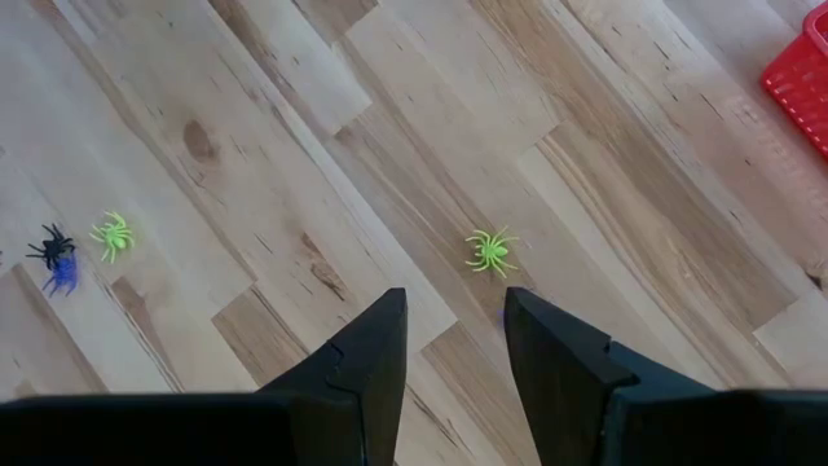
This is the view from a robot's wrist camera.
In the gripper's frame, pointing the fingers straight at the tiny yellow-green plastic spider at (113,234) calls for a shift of 8.9 inches to the left and 1.9 inches down.
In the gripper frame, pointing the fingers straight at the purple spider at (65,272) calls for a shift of 10.3 inches to the left and 2.9 inches down.
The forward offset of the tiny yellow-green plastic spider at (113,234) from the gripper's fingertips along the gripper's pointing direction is 6.9 inches.
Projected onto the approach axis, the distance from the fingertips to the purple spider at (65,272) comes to 6.6 inches.
